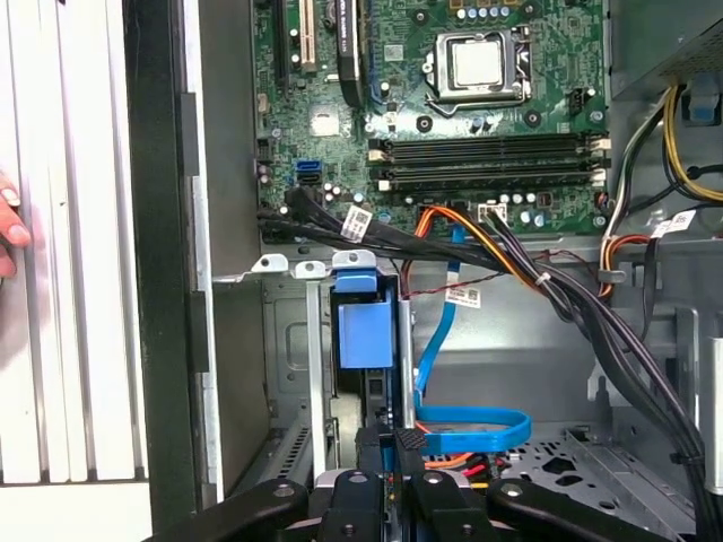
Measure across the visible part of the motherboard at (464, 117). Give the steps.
Real size ≈ 24.5 cm
Opposite edges: (257, 117), (606, 117)
Size in the image = 606 − 257 = 349 px
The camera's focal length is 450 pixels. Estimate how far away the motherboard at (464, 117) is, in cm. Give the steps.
Depth = focal length × real size / size in the image = 450 × 24.5 / 349 = 31.6 cm
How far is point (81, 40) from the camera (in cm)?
35.0
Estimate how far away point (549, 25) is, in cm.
30.8
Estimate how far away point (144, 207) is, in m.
0.168
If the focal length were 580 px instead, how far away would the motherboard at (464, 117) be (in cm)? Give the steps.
Depth = focal length × real size / size in the image = 580 × 24.5 / 349 = 40.7 cm
